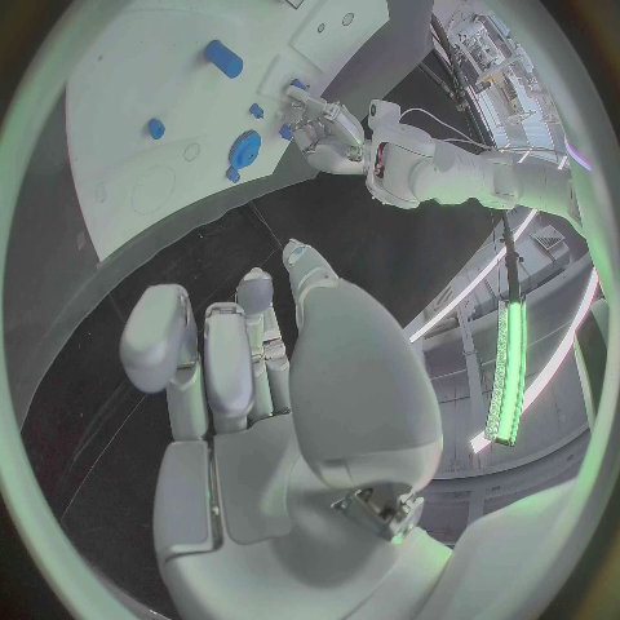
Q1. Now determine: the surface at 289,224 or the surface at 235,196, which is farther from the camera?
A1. The surface at 289,224.

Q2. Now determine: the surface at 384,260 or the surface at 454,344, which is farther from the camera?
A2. The surface at 454,344.

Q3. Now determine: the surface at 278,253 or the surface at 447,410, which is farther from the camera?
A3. The surface at 447,410.

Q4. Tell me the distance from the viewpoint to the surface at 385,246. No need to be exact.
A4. 977 millimeters.

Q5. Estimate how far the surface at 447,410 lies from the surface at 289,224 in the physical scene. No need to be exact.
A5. 3019 millimeters.

